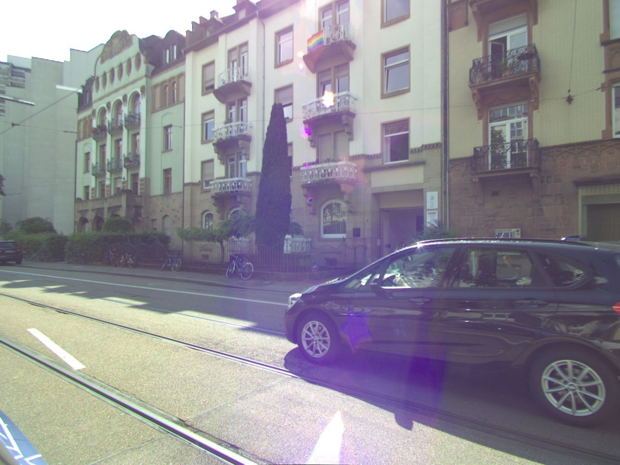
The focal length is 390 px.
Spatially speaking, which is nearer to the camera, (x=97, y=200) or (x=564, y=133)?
(x=564, y=133)

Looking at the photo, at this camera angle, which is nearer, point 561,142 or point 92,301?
point 92,301

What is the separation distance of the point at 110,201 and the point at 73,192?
18.6 m

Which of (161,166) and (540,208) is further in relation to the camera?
(161,166)

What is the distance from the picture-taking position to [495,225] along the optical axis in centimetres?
1610

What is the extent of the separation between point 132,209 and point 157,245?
7.39 metres

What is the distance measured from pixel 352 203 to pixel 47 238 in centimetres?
2537

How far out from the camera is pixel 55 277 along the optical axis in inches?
711

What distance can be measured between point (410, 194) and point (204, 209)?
1560 cm

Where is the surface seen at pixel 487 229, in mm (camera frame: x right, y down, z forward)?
(7447, -109, 16287)

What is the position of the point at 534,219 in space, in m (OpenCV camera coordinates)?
(8.84, -0.49, 15.24)

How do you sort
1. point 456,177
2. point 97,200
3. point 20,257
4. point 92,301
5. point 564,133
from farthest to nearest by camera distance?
point 97,200 > point 20,257 > point 456,177 > point 564,133 > point 92,301

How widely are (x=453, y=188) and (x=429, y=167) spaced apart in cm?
145

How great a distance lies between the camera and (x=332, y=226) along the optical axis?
2156 centimetres

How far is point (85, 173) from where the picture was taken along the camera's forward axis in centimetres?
4080

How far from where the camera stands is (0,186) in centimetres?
4980

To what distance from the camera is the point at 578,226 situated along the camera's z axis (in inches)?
566

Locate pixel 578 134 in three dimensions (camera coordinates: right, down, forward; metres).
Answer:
(9.99, -3.55, 14.42)

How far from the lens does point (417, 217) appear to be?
2531 centimetres

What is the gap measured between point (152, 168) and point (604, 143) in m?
30.1

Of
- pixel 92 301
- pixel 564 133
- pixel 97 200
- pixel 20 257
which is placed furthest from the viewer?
pixel 97 200

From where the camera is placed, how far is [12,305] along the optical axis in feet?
30.4

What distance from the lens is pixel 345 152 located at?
67.3ft
